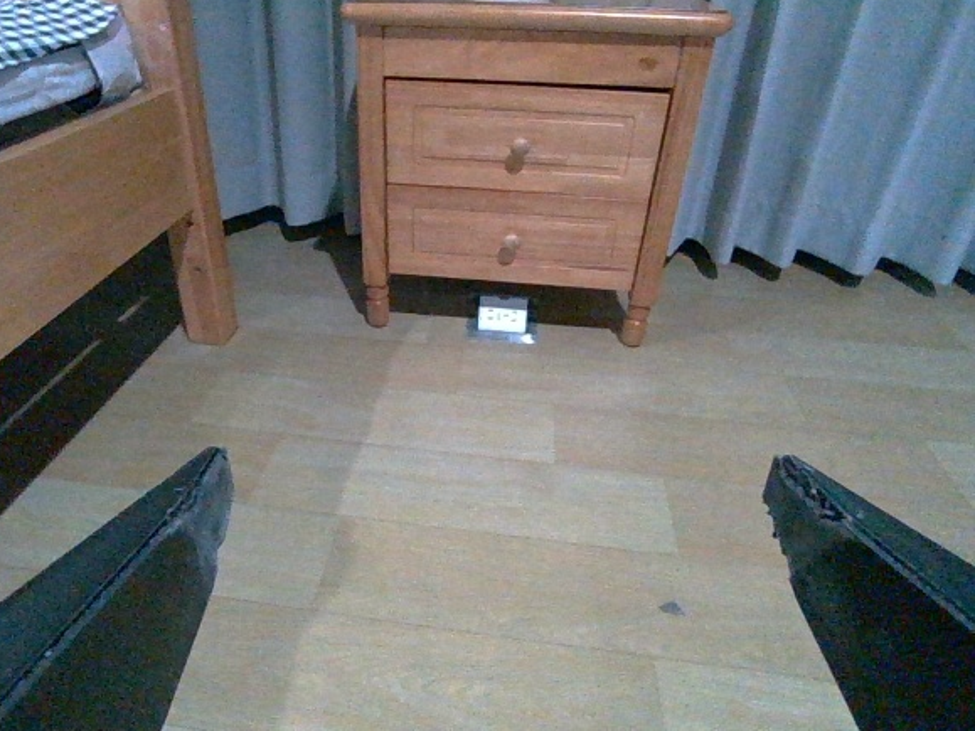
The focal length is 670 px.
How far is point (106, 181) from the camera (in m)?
0.71
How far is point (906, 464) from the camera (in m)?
0.86
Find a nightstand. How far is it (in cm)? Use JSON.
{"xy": [527, 120], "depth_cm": 88.0}
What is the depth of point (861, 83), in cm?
107.0
